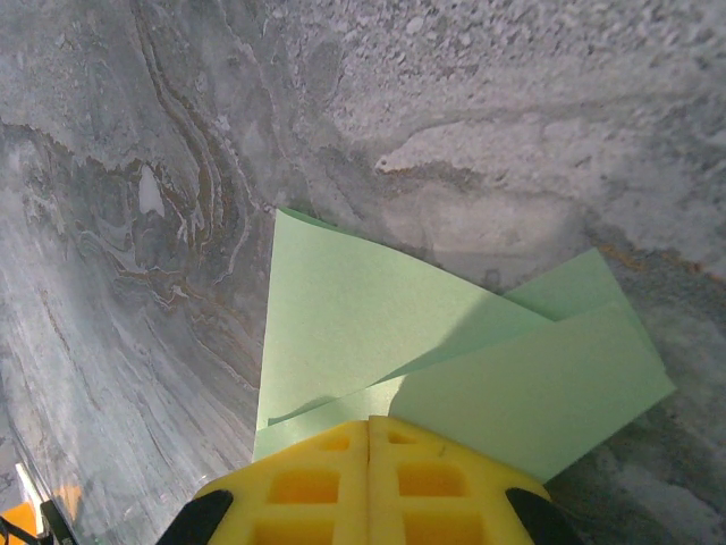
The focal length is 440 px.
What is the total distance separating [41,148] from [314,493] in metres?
0.275

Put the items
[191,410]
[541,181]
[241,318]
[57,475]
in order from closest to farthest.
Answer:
[541,181] → [241,318] → [191,410] → [57,475]

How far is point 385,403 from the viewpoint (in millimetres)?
90

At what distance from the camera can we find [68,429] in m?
0.328

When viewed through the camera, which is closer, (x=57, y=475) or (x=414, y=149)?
(x=414, y=149)

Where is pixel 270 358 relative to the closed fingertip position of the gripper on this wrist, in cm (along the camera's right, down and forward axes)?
(-2.6, -1.3, 2.3)

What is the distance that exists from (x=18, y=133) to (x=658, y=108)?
0.356 metres

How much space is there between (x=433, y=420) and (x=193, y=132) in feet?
0.345

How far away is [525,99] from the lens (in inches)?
2.50

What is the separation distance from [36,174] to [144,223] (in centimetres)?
16.5

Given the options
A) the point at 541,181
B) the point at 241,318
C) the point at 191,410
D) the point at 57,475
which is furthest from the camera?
the point at 57,475

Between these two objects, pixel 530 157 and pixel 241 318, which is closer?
pixel 530 157

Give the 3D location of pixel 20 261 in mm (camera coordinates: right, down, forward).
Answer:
(-277, -9, 353)

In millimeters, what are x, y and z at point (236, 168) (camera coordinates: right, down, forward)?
(-34, -28, 117)

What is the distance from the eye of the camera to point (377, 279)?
0.286ft

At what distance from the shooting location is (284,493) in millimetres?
71

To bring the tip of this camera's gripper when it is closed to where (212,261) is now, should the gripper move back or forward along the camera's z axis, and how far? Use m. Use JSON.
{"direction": "forward", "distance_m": 0.041}

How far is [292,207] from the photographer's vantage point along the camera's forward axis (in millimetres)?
104

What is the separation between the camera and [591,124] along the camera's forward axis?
0.058 m

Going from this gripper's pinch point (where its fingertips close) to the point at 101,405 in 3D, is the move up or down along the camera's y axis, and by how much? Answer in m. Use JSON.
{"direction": "down", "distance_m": 0.041}

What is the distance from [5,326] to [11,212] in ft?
0.656

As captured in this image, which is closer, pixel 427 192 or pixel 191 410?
pixel 427 192

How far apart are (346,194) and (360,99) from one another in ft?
0.061

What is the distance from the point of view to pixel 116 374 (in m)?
0.222

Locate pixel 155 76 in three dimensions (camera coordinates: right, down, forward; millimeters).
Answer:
(-67, -63, 141)

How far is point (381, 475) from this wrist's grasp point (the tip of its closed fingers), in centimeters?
2.6

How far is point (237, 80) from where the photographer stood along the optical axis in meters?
0.111
